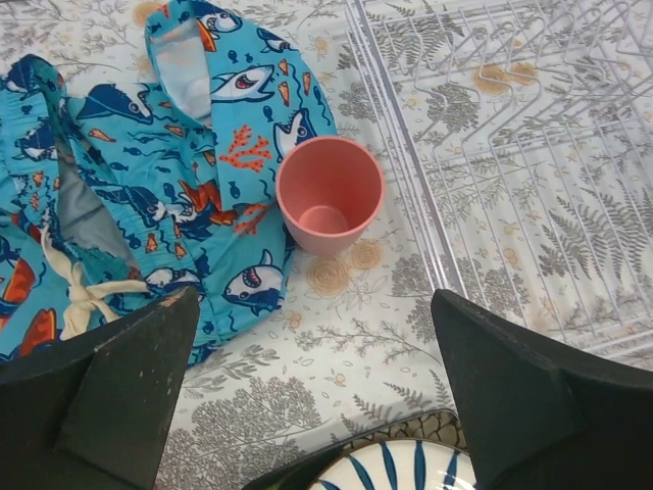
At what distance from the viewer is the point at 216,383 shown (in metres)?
0.35

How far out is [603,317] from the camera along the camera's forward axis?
377 mm

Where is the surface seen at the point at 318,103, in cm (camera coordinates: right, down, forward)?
(0.0, -13.7, 37.8)

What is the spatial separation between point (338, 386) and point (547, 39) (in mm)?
455

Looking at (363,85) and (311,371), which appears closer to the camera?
(311,371)

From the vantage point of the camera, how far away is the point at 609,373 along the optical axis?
2.83 inches

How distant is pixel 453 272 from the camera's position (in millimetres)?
382

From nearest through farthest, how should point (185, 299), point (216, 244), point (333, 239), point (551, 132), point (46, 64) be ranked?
point (185, 299) < point (333, 239) < point (216, 244) < point (46, 64) < point (551, 132)

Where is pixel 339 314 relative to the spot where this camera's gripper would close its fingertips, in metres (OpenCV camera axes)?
(0.020, 0.043, 0.218)

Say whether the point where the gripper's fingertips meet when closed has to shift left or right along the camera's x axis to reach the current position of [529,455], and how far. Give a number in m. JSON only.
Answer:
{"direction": "right", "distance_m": 0.045}

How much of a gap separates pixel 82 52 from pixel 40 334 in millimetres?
301

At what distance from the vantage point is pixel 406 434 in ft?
1.06

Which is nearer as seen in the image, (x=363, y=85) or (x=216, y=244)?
(x=216, y=244)

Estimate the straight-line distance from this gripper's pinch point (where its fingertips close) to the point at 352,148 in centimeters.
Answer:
18.1

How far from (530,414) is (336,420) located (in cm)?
28.6

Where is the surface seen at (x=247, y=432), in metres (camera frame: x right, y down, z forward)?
(-0.060, 0.156, 0.338)

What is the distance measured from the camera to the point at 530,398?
0.267 ft

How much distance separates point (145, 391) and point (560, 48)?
0.55 m

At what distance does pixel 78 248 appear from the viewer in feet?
1.07

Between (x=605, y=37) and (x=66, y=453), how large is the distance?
2.032 feet

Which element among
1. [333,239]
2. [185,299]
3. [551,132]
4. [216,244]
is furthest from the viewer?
[551,132]

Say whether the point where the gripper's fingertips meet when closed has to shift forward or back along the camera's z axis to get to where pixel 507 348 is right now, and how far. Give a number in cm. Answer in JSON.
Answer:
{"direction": "back", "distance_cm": 5.9}

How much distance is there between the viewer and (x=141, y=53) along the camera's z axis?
433 millimetres

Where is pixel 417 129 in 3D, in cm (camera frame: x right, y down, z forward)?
(10.5, -12.6, 42.3)

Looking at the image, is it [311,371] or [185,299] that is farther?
[311,371]

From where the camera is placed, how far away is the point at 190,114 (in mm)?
372
